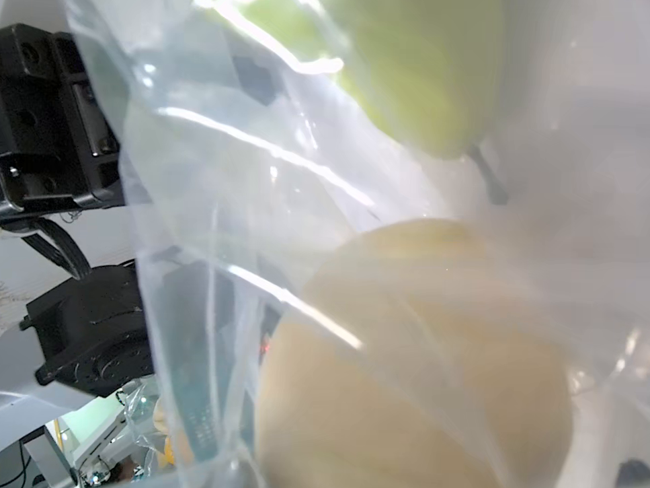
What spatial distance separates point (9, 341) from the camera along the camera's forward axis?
1.273 feet

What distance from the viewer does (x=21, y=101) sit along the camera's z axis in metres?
0.207

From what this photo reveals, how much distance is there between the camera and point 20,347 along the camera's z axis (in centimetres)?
38.2

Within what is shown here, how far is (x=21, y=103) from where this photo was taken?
207 mm

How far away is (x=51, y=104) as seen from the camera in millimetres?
215

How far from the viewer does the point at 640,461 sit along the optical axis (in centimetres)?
12.1

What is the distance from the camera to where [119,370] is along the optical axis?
15.04 inches
